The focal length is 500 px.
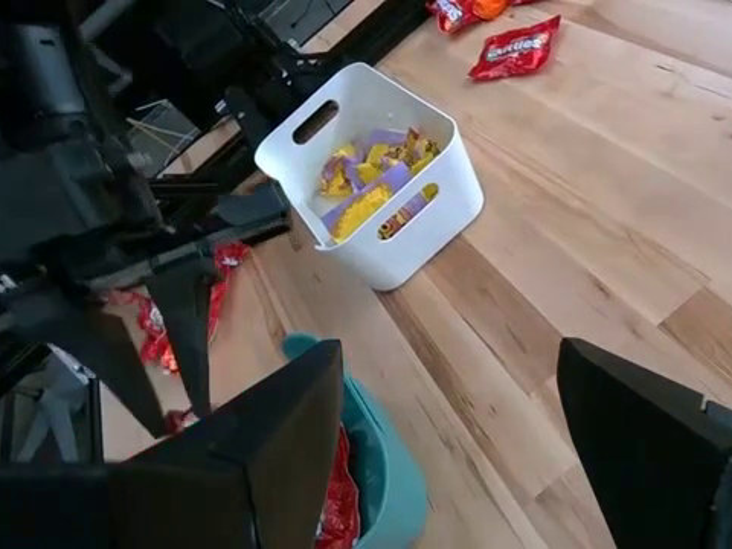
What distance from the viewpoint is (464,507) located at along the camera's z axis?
0.972 ft

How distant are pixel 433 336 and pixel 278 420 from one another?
12.10 inches

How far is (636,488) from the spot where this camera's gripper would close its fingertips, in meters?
0.044

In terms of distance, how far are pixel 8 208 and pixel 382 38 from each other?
51.9 cm

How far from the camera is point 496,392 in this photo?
321mm

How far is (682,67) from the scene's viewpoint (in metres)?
0.368

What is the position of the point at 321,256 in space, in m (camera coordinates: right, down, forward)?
(-0.042, -0.017, 0.485)

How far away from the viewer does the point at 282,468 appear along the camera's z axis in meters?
0.071

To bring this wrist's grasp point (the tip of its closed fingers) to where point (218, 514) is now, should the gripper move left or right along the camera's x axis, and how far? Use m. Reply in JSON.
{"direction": "left", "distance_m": 0.036}

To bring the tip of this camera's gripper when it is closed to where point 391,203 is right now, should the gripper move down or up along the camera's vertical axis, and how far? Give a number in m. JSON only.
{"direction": "up", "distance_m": 0.068}

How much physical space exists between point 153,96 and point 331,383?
1.025m

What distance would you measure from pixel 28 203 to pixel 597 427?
0.204 m

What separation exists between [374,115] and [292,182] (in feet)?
0.348

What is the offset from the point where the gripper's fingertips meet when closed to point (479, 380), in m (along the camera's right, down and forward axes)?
(0.057, 0.054, 0.224)

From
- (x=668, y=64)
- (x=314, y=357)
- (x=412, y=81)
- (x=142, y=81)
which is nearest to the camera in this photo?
(x=314, y=357)

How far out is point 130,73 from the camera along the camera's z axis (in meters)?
0.937

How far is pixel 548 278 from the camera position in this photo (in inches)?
13.45

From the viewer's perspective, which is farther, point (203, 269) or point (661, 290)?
point (661, 290)

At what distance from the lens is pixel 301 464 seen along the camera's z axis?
0.078m

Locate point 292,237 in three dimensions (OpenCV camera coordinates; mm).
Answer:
(-76, -39, 526)

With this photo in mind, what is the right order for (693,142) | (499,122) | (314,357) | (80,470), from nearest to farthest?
1. (80,470)
2. (314,357)
3. (693,142)
4. (499,122)

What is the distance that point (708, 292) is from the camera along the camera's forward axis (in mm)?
279

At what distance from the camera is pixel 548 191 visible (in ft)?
1.245

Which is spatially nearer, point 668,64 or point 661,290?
point 661,290

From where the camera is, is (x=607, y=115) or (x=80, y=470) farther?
(x=607, y=115)

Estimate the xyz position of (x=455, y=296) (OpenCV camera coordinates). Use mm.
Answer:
(69, 17, 377)

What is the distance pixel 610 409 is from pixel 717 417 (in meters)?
0.017
